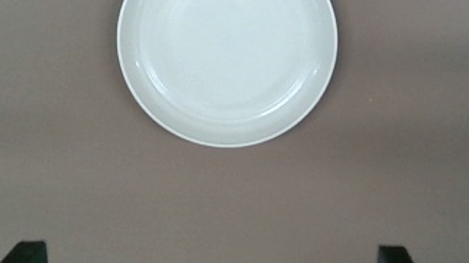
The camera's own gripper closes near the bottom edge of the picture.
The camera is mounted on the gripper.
- Straight-line distance, gripper fingertips to the beige plate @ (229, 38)? A rough figure will do.
- 368 mm
